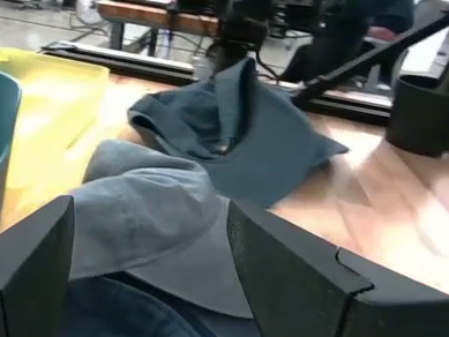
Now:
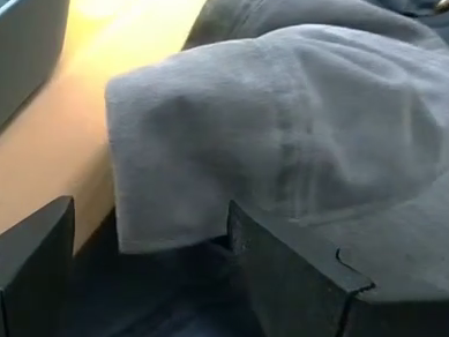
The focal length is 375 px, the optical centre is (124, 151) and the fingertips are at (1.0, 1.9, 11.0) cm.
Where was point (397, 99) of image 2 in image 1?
[174, 193]
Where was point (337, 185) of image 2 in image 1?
[159, 235]
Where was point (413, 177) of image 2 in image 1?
[196, 227]
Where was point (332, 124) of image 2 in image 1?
[148, 207]
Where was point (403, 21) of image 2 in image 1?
[184, 161]
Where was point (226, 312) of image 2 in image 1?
[123, 320]
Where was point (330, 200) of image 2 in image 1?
[159, 245]
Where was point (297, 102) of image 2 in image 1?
[127, 200]
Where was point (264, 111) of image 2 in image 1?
[114, 206]
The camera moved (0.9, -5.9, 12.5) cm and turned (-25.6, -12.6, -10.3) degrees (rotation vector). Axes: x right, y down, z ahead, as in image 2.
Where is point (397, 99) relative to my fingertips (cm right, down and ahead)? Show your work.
Match in image 1: (174, 193)
Lens distortion: small
Without the rotation = (174, 193) rotated by (25.6, 12.6, 10.3) degrees = (274, 36)
Shift in x = 274 - 397 = -123 px
Pixels from centre = 274 - 124 = 150 px
Depth = (focal length * move right - pixels from centre * move ahead) / shift = (375 * 0.9 - 150 * 12.5) / (-123) = (337.5 - 1875) / (-123) = -1537.5 / (-123) = 12.5 cm
Right of the camera = (x - centre x) * depth / focal length = (397 - 124) * 12.5 / 375 = 9.1 cm
Down from the camera = (y - centre y) * depth / focal length = (99 - 151) * 12.5 / 375 = -1.7 cm
From the fingertips = (right, down, depth) - fingertips = (9.1, -1.7, 12.5) - (1.0, 1.9, 11.0) = (8.1, -3.6, 1.5) cm
Would the fingertips close on that exact spot? no
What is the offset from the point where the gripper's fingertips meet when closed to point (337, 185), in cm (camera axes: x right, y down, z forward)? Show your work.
Match in image 1: (159, 235)
Lens distortion: small
Without the rotation = (159, 235) rotated by (25.6, 12.6, 10.3) degrees = (245, 78)
Shift in y = 78 - 185 = -107 px
Pixels from centre = 78 - 151 = -73 px
Depth = (focal length * move down - pixels from centre * move ahead) / shift = (375 * (-5.9) - (-73) * 12.5) / (-107) = (-2212.5 - (-912.5)) / (-107) = -1300 / (-107) = 12.1 cm
Right of the camera = (x - centre x) * depth / focal length = (337 - 124) * 12.1 / 375 = 6.9 cm
Down from the camera = (y - centre y) * depth / focal length = (185 - 151) * 12.1 / 375 = 1.1 cm
From the fingertips = (right, down, depth) - fingertips = (6.9, 1.1, 12.1) - (1.0, 1.9, 11.0) = (5.9, -0.8, 1.1) cm
Would the fingertips close on that exact spot? no
